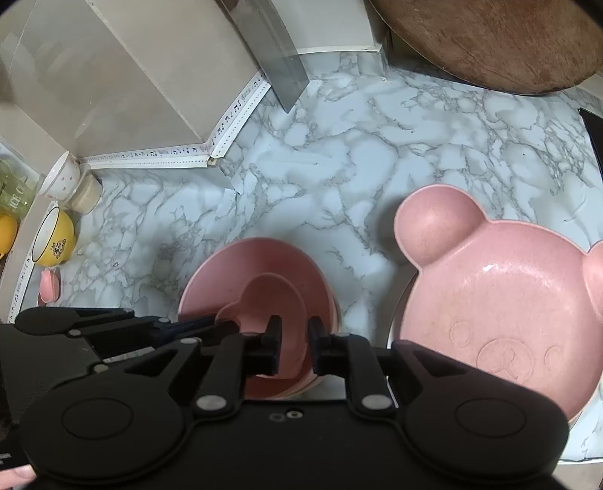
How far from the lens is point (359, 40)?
315mm

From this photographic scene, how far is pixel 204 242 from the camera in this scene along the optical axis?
1.088 ft

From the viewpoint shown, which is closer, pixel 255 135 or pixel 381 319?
pixel 381 319

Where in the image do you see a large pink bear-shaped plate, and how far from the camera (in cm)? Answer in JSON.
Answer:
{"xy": [502, 320], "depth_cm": 17.2}

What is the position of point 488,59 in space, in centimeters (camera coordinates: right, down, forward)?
(26.8, -27.3, 24.4)

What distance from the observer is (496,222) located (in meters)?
0.17

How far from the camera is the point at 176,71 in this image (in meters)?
0.23

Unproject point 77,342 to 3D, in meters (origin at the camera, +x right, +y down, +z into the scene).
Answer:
(-0.113, 0.045, 0.108)

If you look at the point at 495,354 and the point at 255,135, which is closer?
the point at 495,354

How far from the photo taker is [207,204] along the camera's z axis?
0.36 meters

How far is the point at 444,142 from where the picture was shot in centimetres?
28.1

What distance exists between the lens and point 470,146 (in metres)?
0.27

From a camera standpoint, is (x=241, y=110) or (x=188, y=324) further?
(x=241, y=110)

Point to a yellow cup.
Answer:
(52, 241)

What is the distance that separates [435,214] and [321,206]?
13.1 centimetres

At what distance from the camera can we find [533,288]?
165mm

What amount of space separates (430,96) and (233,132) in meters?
0.28

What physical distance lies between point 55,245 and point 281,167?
1.523 feet

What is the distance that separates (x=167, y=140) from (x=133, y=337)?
266 mm
